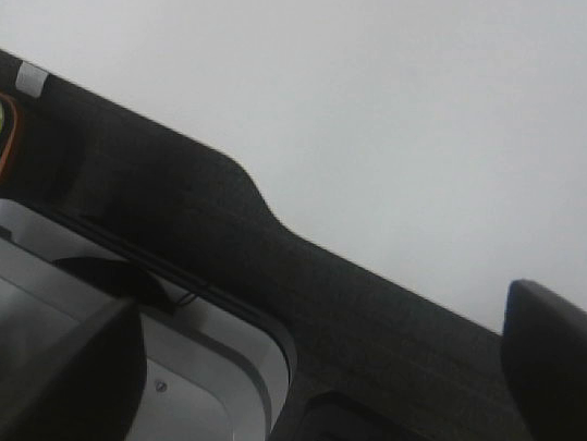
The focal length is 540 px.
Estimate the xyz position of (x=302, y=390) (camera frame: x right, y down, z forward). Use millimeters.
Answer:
(21, 384, 1265)

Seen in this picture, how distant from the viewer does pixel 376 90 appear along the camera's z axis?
0.31m

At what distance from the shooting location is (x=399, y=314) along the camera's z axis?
1225 millimetres

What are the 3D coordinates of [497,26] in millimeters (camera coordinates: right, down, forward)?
(117, -111, 304)

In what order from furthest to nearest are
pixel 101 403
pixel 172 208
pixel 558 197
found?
pixel 172 208, pixel 558 197, pixel 101 403

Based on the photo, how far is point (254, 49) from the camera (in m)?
0.32

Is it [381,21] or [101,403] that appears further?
[381,21]

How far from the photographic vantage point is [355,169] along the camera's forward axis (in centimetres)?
31.1

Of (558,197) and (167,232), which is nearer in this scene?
(558,197)

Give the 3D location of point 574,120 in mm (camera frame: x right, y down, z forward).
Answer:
(156, -56, 297)

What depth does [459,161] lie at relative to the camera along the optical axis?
30.4cm

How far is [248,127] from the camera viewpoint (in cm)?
31.9

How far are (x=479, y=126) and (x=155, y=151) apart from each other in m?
1.09

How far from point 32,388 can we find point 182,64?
0.27m

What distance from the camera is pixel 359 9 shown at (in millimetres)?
314

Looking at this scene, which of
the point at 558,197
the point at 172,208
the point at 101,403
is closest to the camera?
the point at 101,403

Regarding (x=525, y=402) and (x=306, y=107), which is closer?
(x=525, y=402)

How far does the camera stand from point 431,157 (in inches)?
12.04

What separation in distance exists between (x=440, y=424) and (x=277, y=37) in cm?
111.3

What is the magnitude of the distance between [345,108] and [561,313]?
22.7 centimetres

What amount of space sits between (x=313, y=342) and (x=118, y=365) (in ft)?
3.86

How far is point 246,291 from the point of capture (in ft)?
4.19

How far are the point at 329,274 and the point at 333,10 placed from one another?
965 mm
